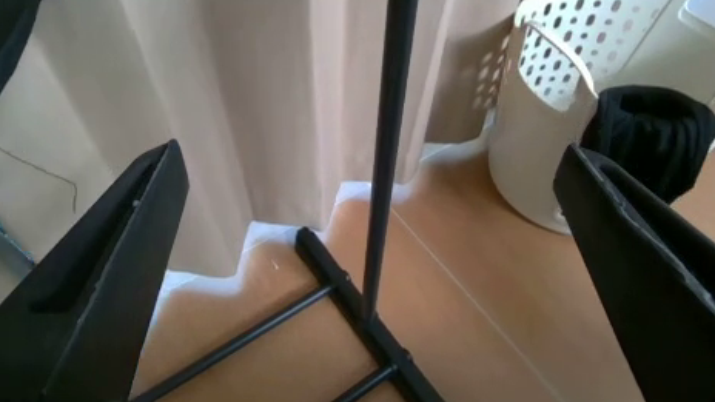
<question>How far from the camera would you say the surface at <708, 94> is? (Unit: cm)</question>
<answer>90.4 cm.</answer>
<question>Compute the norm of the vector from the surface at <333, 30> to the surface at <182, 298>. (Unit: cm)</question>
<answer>51.6 cm.</answer>
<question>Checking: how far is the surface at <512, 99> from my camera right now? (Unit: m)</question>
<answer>0.833 m.</answer>
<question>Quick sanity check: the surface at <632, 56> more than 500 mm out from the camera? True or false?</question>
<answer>True.</answer>
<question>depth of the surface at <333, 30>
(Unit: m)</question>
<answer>0.663 m.</answer>
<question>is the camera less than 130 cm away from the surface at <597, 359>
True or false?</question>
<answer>True.</answer>
